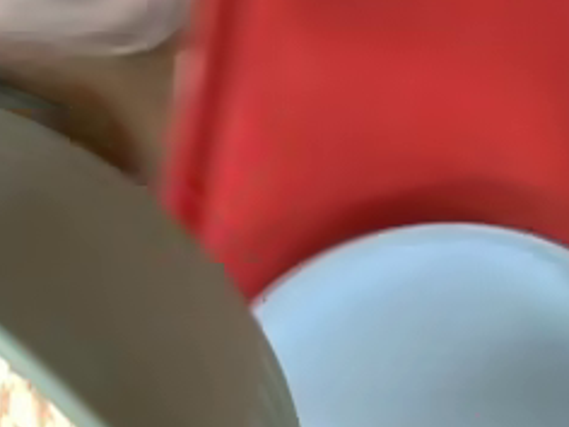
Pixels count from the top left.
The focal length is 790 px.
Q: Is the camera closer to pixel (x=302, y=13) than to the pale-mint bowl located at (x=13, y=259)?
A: No
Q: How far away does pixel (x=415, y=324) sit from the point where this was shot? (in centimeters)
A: It's 29.1cm away.
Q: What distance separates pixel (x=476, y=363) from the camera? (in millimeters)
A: Approximately 295mm.
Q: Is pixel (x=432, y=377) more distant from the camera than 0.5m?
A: No
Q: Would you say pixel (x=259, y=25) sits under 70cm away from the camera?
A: Yes
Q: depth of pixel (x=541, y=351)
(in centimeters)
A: Its depth is about 29.4cm.
